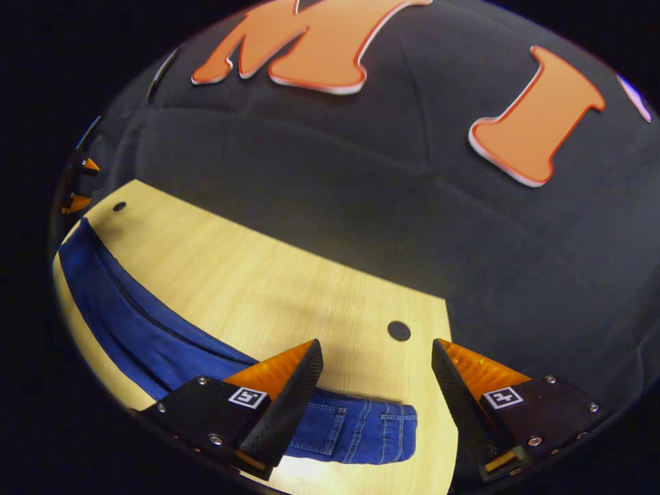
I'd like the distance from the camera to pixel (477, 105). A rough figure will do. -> That's 18cm.
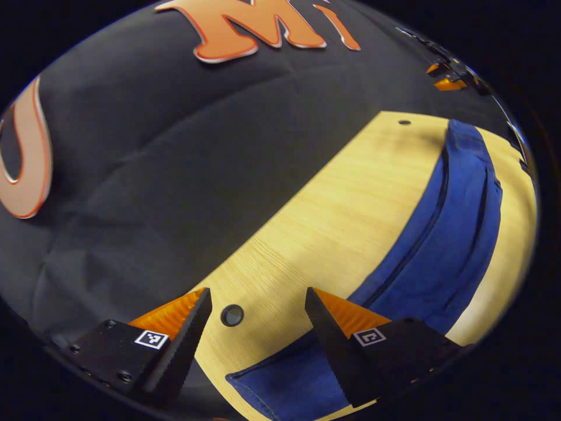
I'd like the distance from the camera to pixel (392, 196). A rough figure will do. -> That's 28cm.
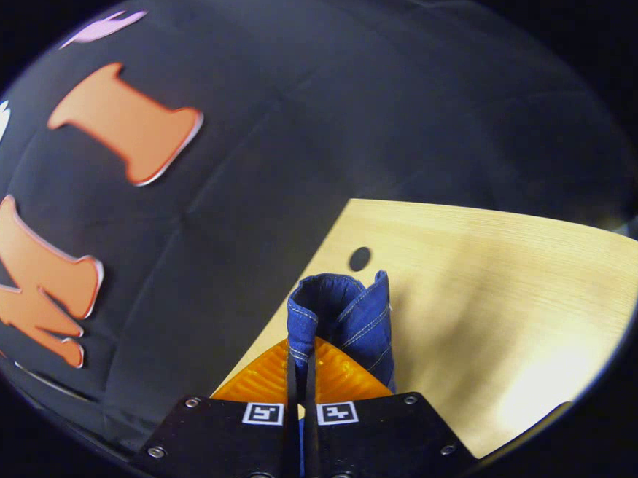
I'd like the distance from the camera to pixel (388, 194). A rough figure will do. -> That's 51cm.
